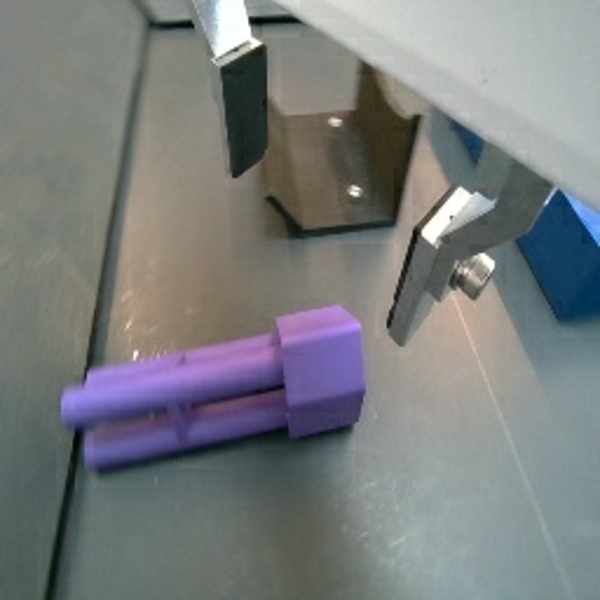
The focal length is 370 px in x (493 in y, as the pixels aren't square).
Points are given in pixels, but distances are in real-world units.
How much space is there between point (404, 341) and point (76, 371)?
0.189m

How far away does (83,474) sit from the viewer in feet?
0.663

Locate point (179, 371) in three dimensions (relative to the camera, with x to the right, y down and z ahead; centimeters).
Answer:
(-5.8, 2.6, 18.6)

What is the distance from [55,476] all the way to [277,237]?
0.604 ft

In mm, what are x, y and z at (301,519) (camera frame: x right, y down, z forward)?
(4, 86, 194)

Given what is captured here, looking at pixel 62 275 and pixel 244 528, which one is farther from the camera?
pixel 62 275

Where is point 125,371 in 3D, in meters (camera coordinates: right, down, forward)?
(-0.095, 0.029, 0.207)

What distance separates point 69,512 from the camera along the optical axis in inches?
7.60

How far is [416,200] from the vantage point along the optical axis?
0.313 meters

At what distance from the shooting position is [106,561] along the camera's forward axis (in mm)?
183

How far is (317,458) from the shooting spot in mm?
209

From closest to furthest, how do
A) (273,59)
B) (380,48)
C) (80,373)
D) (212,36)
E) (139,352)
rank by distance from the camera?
(380,48)
(212,36)
(80,373)
(139,352)
(273,59)

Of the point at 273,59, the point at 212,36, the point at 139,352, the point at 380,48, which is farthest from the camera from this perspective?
the point at 273,59

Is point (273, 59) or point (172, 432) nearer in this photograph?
point (172, 432)

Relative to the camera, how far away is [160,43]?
1.437 ft

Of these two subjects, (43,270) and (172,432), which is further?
(43,270)

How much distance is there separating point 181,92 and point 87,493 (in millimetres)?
310

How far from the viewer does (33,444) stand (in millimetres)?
186

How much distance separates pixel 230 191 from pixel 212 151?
0.049 m

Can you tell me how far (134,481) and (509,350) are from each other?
24.3cm

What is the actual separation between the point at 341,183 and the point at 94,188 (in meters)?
0.196

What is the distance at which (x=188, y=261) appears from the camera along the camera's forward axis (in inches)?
10.90

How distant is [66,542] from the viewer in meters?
0.186
